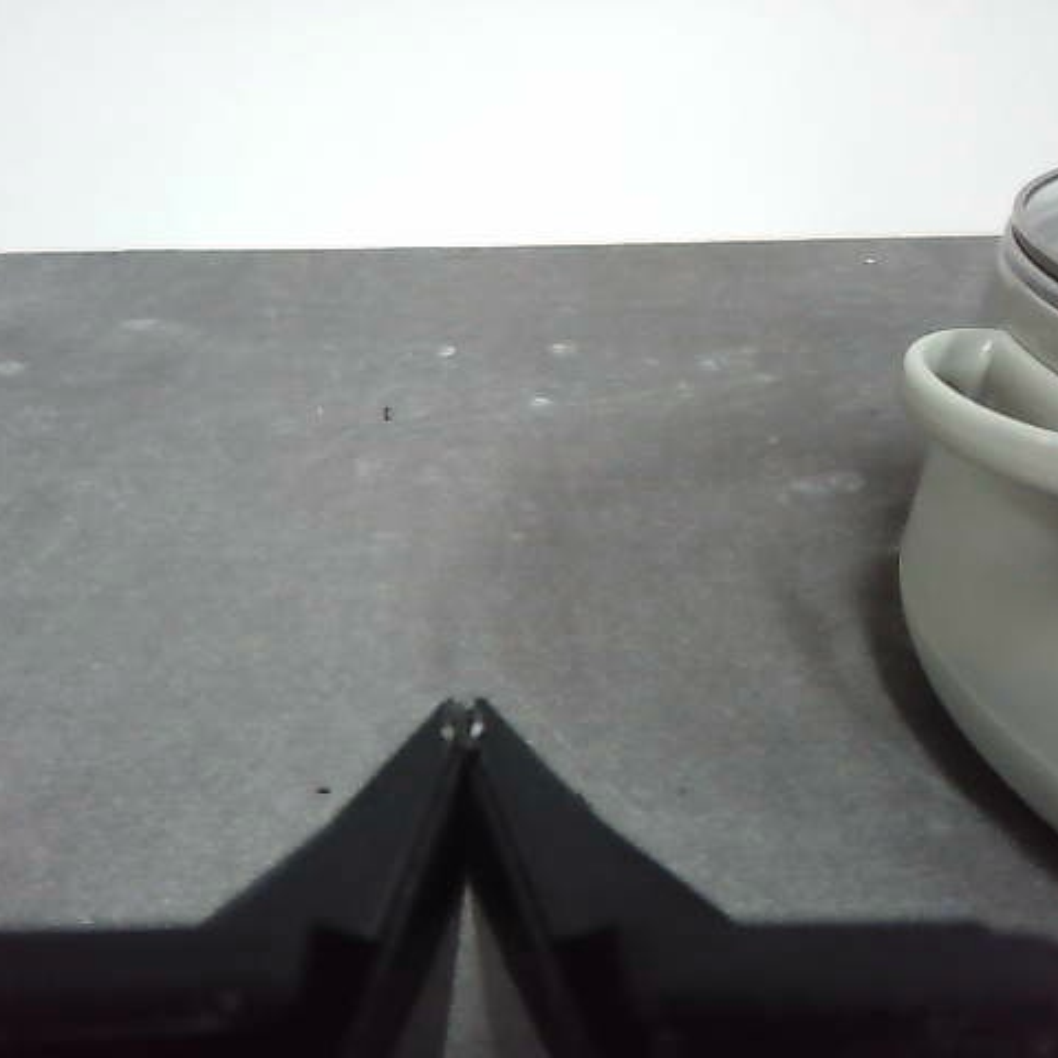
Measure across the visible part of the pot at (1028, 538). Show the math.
Physical size ≈ 16.0 cm
Edges: (1026, 190), (1026, 799)
Size in the image = 799 - 190 = 609 px
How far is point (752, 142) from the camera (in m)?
0.698
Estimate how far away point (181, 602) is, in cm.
36.2
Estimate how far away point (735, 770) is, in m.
0.289
